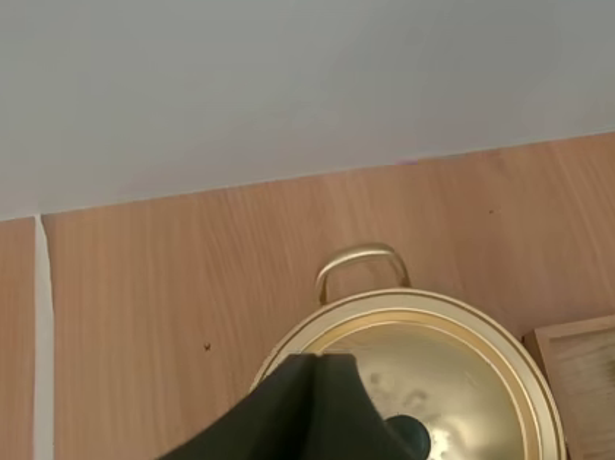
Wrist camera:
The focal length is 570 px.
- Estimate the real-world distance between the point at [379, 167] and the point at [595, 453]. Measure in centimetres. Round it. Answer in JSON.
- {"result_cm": 25}
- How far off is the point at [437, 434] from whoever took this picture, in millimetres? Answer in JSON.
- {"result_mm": 293}
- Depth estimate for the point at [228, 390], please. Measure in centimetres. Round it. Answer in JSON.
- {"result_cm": 38}
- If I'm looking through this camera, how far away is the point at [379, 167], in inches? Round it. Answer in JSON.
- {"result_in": 17}
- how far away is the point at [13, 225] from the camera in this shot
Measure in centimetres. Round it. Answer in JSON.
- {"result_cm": 44}
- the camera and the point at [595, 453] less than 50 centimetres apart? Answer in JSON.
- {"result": true}
